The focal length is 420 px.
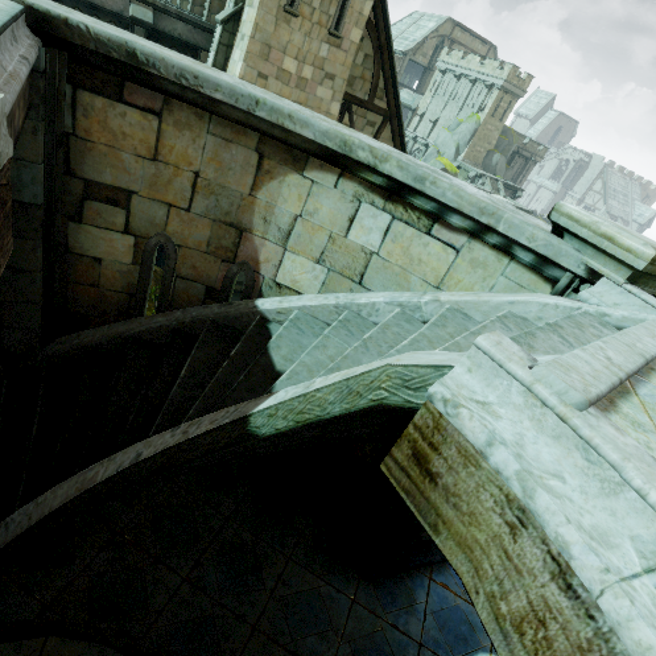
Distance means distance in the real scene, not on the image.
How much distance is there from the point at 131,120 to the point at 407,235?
2.86m

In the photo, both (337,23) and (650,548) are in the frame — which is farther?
(337,23)

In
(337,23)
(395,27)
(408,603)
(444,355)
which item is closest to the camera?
(444,355)

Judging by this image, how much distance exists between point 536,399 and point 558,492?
0.88ft

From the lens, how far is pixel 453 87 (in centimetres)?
5906

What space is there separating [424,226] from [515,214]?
2.63 ft

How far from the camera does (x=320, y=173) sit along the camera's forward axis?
14.2 feet

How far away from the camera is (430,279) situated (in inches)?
173

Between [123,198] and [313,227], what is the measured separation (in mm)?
2003

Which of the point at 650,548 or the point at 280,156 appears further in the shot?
the point at 280,156

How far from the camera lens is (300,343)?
4.01 m

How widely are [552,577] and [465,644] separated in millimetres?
5422

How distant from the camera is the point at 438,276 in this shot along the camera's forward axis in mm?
4355

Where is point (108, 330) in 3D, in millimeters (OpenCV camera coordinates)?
(-2581, 40, 4838)

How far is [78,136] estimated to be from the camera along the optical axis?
13.1 feet

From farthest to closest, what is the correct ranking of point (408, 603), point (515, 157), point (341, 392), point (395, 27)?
point (395, 27)
point (515, 157)
point (408, 603)
point (341, 392)

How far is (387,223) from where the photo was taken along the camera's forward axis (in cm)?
439

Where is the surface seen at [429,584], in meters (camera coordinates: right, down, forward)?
(1.41, 3.58, 5.75)

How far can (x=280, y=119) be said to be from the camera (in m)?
4.04

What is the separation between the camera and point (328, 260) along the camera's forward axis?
15.5 feet

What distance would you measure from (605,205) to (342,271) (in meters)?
97.4

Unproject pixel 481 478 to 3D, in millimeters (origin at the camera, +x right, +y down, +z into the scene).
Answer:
(485, 482, 1344)

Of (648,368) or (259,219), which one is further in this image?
(259,219)
